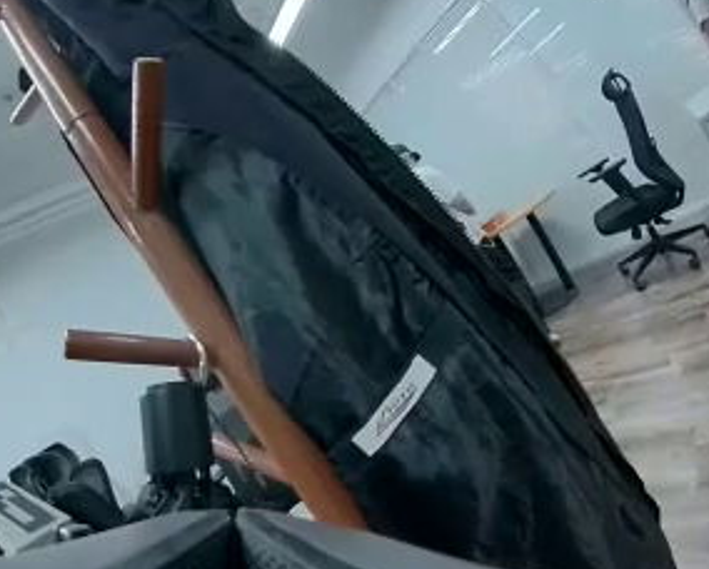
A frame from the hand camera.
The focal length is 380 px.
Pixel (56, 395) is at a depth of 210.3 centimetres.
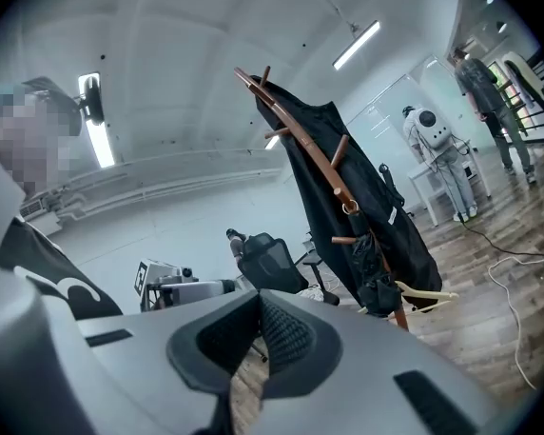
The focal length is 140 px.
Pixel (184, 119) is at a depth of 224.1 centimetres.
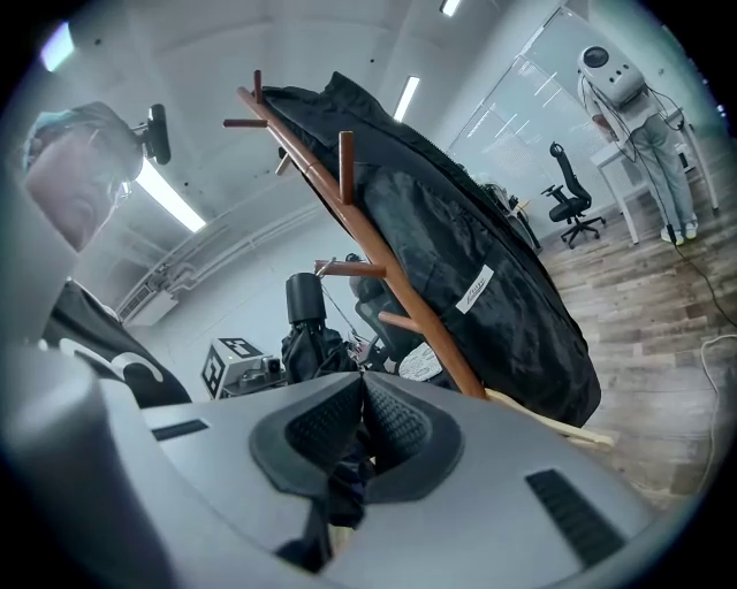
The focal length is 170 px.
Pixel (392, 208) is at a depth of 20.6 centimetres.
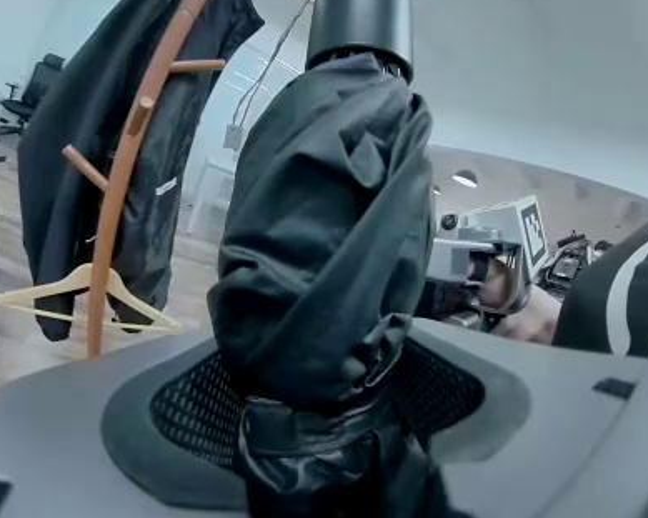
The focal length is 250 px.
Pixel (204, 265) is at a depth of 207.6 centimetres.
